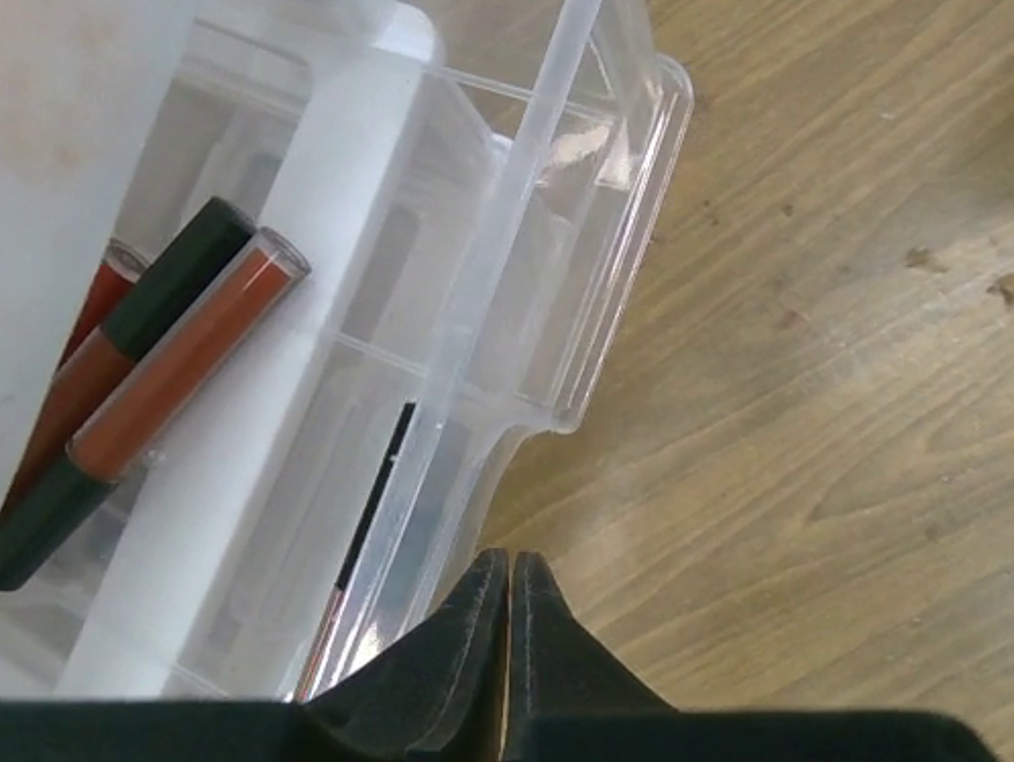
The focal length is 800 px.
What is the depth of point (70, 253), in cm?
11.6
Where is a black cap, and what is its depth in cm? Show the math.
Pixel: (216, 235)
Edges: (116, 345), (237, 210)
Size in the image = √((237 − 116)² + (345 − 210)²) = 181 px
Actual size ≈ 3.7 cm
Distance from the camera = focal length × actual size ÷ size in the image = 800 × 3.7 ÷ 181 = 16.4 cm
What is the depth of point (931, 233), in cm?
27.1
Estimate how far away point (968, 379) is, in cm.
26.5
